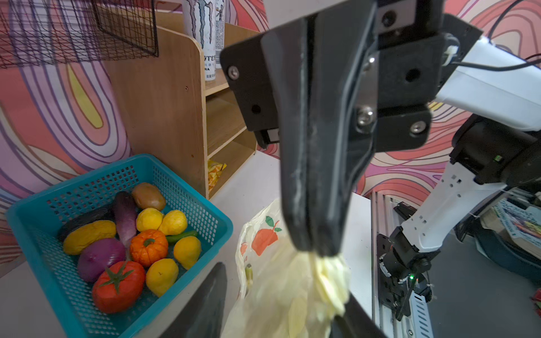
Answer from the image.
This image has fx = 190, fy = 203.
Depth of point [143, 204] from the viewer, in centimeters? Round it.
48 centimeters
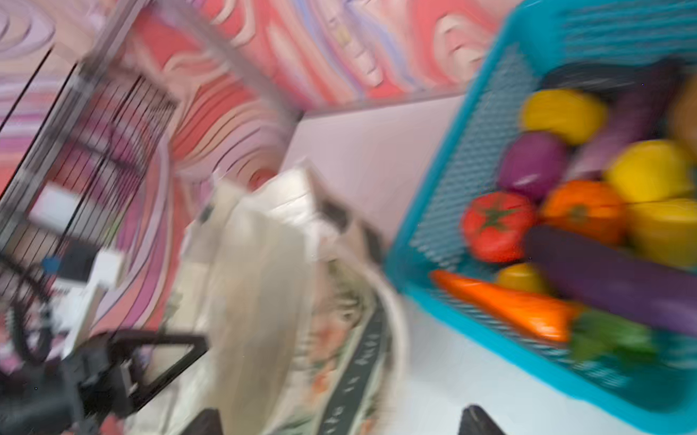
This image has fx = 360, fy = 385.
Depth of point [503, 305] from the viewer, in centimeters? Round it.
32 centimeters
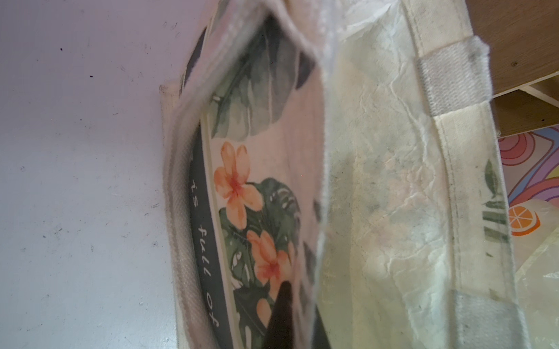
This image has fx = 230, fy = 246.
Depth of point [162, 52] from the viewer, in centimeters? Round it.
29 centimeters
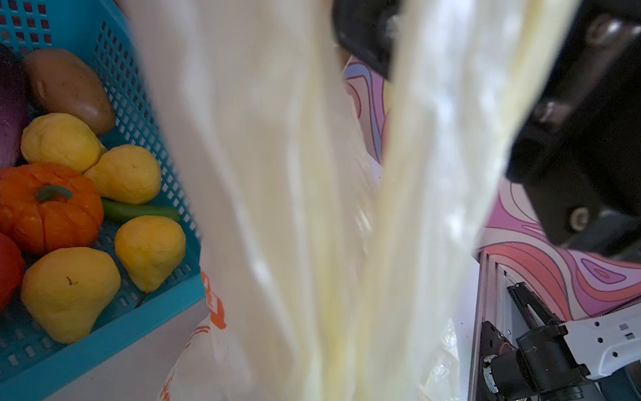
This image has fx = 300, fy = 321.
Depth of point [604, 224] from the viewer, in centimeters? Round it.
7 centimeters
